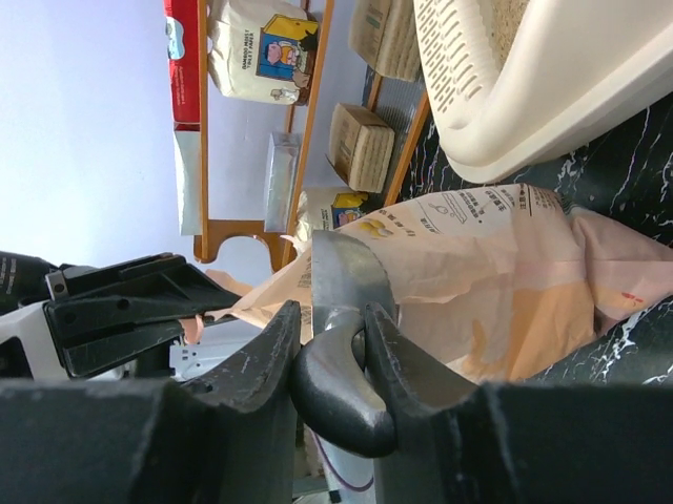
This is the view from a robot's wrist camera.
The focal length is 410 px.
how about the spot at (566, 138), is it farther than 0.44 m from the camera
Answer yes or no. No.
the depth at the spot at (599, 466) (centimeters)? 3.0
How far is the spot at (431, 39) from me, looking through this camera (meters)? 0.368
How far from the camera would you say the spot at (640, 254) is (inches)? 10.2
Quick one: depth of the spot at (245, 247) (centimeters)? 93.4
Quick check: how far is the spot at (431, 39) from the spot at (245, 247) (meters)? 0.663
